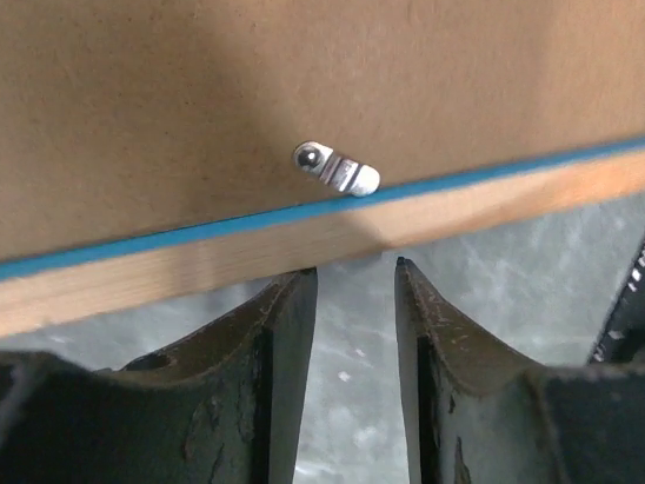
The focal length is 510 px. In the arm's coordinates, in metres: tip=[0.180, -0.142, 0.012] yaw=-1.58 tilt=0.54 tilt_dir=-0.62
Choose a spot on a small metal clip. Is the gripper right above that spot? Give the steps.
Small metal clip: at (345, 174)
Where the gripper would land: (351, 261)
Error right in the image ≈ -0.001 m
Error up in the image ≈ 0.027 m
Image right, in the arm's axes = (cos(yaw), sin(yaw)) = (cos(-1.58), sin(-1.58)) = (-0.009, -1.000)
Image up, in the arm's axes = (-sin(yaw), cos(yaw)) = (1.000, -0.009)
Move = error right × image right + error up × image up = -0.001 × (-0.009, -1.000) + 0.027 × (1.000, -0.009) = (0.027, 0.001) m
New position = tip + move = (0.180, -0.142) + (0.027, 0.001) = (0.207, -0.141) m
Length of the move = √(0.027² + 0.001²) = 0.027 m
Lined up (within 0.02 m)? 0.027 ≥ 0.02, so no
